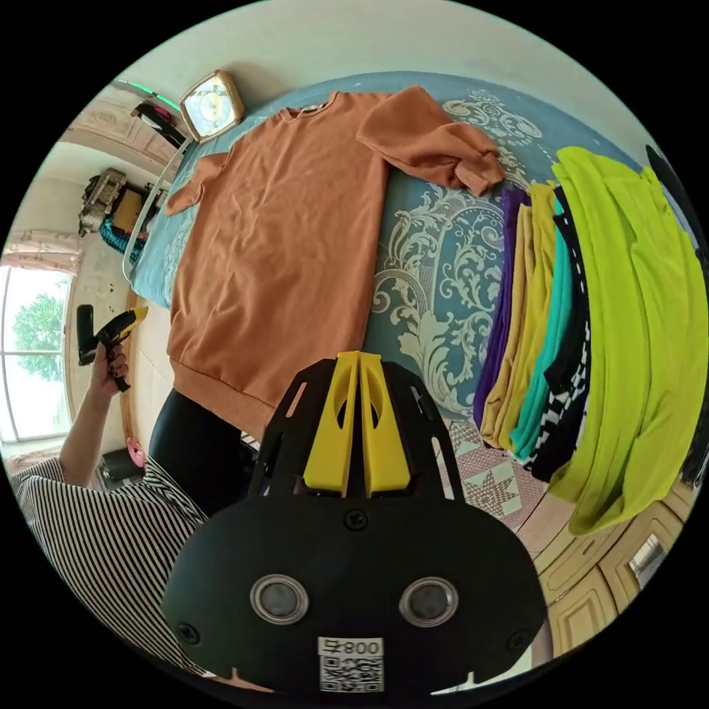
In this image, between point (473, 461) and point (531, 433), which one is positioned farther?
point (473, 461)

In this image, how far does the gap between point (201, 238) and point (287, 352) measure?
491 millimetres

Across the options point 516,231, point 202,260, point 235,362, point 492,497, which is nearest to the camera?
point 516,231

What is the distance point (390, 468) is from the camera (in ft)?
0.209

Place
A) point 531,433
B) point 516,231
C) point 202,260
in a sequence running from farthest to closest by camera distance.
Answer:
point 202,260 > point 516,231 > point 531,433

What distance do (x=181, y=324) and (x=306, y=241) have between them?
1.211 ft

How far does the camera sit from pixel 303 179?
0.330m

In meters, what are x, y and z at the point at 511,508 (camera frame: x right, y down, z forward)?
(0.739, 0.712, 0.673)

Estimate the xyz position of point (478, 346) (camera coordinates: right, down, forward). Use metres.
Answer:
(0.157, -0.018, 0.244)

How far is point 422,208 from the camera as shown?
264 mm

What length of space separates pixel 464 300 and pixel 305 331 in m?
0.228

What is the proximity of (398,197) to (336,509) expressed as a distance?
0.388 m

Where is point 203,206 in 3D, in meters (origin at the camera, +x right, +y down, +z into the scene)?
(-0.473, -0.470, 0.419)

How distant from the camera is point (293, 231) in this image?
12.67 inches

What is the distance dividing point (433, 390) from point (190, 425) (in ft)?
1.455

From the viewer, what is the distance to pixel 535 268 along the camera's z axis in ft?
0.612

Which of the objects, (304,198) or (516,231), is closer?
(516,231)

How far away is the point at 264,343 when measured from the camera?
31.2 centimetres

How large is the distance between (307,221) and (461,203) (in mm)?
262

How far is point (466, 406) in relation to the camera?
0.254m

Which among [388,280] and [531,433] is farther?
[388,280]

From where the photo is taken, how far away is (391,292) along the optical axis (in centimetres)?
27.7

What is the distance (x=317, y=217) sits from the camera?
0.310 meters
